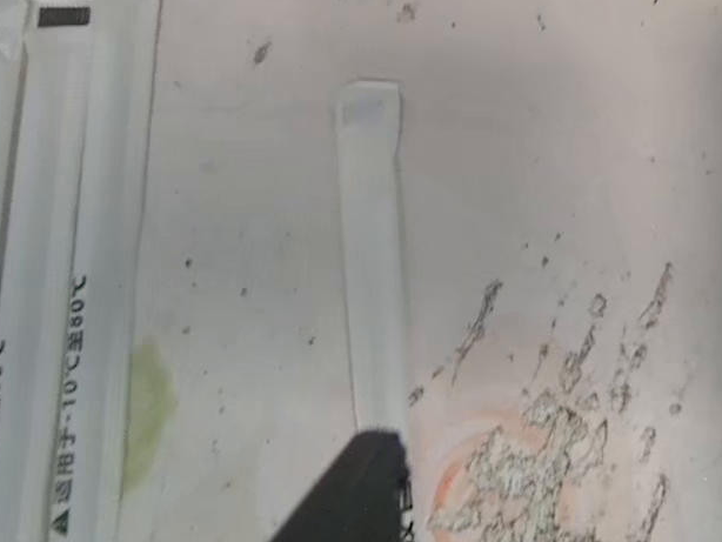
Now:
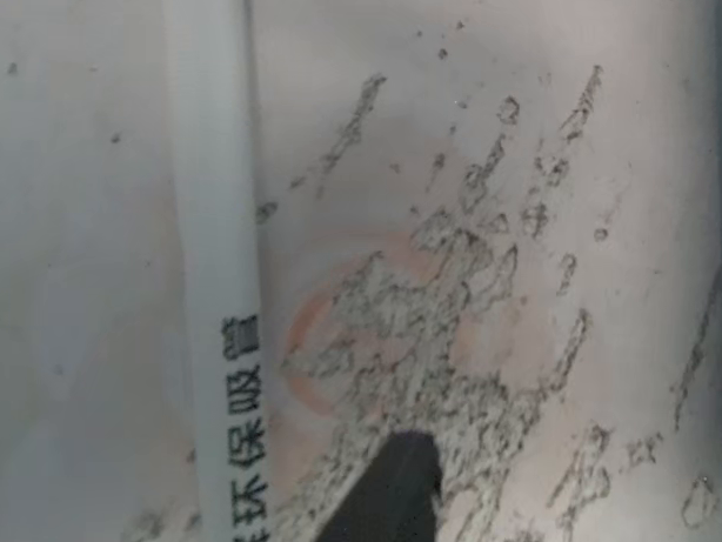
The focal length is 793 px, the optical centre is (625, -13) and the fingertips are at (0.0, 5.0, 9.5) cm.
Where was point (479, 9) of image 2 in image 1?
[572, 222]
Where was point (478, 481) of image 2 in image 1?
out of view
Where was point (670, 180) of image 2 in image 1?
out of view
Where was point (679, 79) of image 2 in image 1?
out of view
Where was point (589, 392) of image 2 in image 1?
out of view
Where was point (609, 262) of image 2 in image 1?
[683, 433]
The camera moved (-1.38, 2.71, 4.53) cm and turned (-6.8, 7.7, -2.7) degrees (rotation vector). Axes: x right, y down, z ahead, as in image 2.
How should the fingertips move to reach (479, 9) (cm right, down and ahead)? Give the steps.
In image 1: (572, 222)
Lens distortion: small, but non-square pixels can throw off triangulation
Depth by eye ≈ 16.1 cm
Right of the camera = (x - centre x) * depth / focal length = (479 - 625) * 16.1 / 793 = -3.0 cm
Down from the camera = (y - centre y) * depth / focal length = (9 - (-13)) * 16.1 / 793 = 0.4 cm
Offset = (right, down, depth) - fingertips = (-3.0, 0.4, 16.1) - (0.0, 5.0, 9.5) = (-3.0, -4.6, 6.6) cm
Between the fingers? no
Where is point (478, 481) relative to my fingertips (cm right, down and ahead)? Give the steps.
In image 1: out of view, so can't triangulate
Depth by eye ≈ 14.2 cm
Right of the camera ≈ -2.6 cm
Down from the camera ≈ 8.2 cm
Offset = (right, down, depth) - fingertips = (-2.6, 8.2, 14.2) - (0.0, 5.0, 9.5) = (-2.6, 3.2, 4.7) cm
Between the fingers? no
